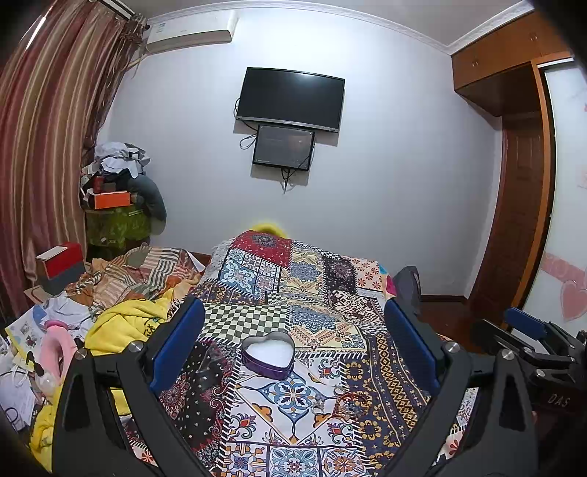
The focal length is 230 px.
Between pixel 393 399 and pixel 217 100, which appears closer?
pixel 393 399

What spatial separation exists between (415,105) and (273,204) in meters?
1.436

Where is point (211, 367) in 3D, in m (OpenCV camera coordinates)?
(-0.149, 0.234, 0.334)

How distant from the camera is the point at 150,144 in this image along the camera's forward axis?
4.871 ft

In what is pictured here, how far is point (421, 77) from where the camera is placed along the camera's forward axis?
1.339 meters

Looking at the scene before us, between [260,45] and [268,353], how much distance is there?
1.976 m

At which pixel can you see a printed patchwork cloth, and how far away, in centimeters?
(316,286), 82.7 centimeters

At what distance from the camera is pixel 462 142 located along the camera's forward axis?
147.5 cm

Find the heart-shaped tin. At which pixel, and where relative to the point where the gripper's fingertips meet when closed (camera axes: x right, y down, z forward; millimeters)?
(268,358), offset (-46, 180, 226)

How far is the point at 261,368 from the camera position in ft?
1.095

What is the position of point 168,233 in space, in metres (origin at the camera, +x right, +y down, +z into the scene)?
(-1.060, -0.024, 1.689)

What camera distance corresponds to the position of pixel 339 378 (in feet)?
1.192

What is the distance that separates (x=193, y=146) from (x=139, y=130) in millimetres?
602

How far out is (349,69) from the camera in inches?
53.31

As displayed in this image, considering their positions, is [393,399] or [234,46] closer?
[393,399]

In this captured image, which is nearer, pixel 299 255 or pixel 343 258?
pixel 299 255

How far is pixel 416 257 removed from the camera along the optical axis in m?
1.751

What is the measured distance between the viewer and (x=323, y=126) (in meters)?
1.420

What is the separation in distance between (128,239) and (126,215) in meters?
0.182
